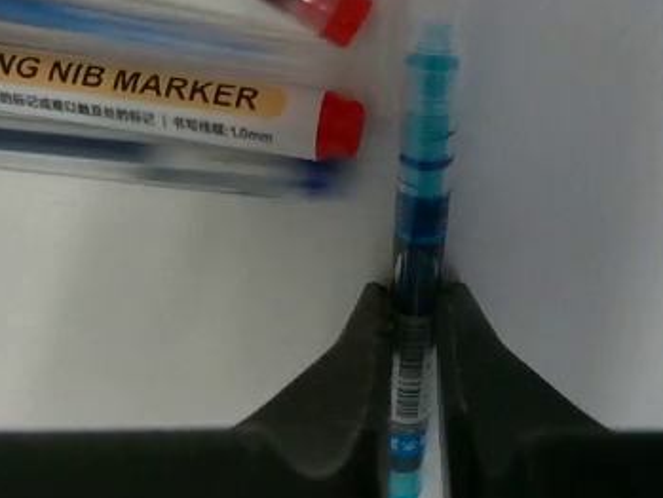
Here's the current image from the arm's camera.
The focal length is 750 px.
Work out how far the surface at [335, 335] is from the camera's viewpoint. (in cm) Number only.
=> 15.7
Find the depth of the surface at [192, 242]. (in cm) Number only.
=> 14.9
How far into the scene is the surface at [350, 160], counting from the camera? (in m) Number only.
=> 0.130
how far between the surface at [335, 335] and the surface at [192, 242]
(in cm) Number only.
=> 3.4
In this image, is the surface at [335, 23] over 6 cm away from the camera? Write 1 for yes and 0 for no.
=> 1
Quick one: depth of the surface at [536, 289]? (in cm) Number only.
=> 14.1
